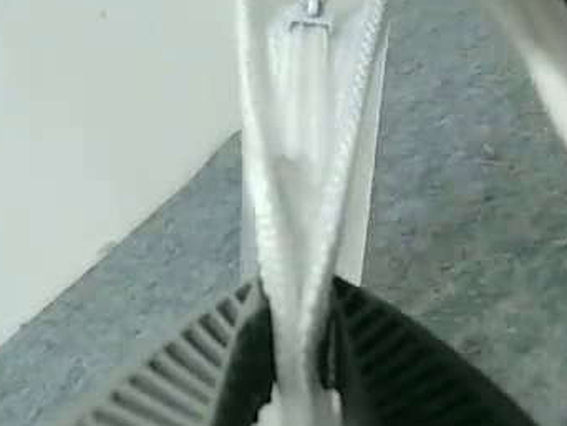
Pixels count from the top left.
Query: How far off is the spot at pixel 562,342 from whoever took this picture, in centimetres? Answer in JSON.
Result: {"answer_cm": 24.0}
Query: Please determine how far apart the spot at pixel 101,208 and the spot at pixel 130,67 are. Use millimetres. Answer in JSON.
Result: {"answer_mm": 92}
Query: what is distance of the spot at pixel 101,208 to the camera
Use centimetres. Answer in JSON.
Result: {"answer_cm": 49.1}
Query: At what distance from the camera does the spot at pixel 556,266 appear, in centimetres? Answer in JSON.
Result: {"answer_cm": 26.0}
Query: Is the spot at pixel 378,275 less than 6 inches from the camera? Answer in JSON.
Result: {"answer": false}
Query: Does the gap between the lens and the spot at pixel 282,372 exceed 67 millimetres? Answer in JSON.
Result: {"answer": true}
